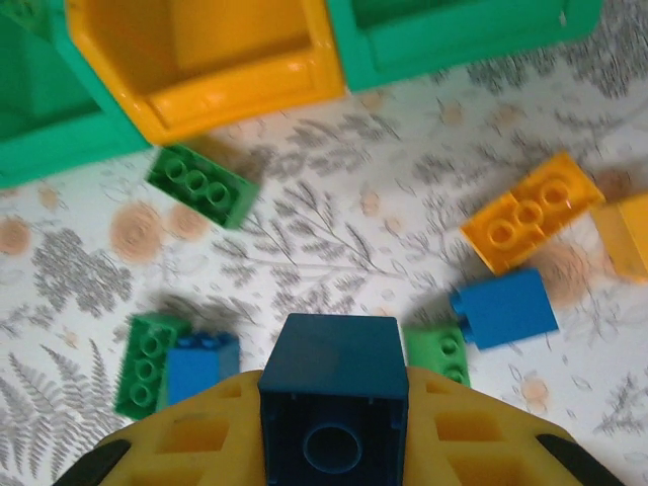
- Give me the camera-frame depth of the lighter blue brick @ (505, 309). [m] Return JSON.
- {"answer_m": 0.191}
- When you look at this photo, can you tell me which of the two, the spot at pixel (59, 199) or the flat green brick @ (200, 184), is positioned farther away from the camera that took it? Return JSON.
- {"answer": "spot at pixel (59, 199)"}
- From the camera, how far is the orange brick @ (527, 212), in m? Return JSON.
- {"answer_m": 0.202}
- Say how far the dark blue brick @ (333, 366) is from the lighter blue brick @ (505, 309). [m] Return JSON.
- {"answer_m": 0.139}
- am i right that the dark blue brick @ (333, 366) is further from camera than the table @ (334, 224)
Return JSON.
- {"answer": false}
